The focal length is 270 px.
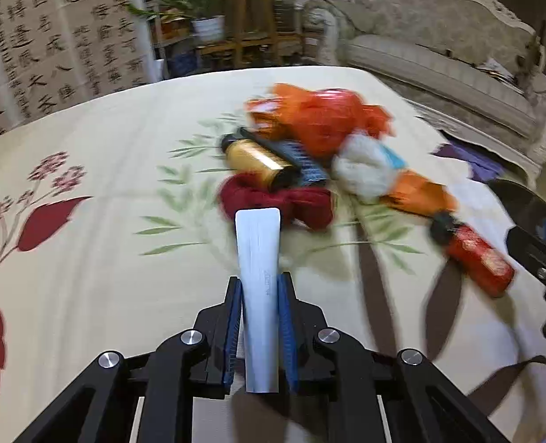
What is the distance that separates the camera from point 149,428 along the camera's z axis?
41mm

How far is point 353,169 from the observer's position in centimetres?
17.0

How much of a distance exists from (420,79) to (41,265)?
66.75 inches

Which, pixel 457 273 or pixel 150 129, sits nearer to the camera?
pixel 457 273

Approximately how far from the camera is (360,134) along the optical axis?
167mm

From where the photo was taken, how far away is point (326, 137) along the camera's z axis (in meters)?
0.170

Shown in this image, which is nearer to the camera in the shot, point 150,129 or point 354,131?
point 354,131

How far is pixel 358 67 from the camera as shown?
1.422 metres

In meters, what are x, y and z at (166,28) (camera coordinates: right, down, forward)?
(-0.562, -1.049, 1.113)

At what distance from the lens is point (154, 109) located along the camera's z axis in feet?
0.981

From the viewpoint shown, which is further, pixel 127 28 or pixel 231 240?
pixel 127 28

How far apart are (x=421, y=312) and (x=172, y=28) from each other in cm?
162.2

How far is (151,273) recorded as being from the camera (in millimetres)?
148

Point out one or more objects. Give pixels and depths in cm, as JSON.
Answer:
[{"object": "orange wrapper", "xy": [417, 197], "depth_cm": 16.9}, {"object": "white crumpled wad", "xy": [361, 170], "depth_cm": 16.8}, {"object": "dark red cloth", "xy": [277, 199], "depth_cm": 15.0}, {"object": "orange-red plastic bag", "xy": [321, 119], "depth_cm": 16.7}, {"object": "flat white tube", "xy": [258, 261], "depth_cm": 12.7}, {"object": "yellow bottle", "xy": [255, 158], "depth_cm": 18.5}]

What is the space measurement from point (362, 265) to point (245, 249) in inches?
2.78

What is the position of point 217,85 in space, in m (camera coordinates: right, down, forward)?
(-0.076, -0.188, 0.338)

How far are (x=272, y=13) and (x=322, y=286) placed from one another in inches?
55.94

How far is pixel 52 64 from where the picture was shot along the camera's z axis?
59.6 centimetres
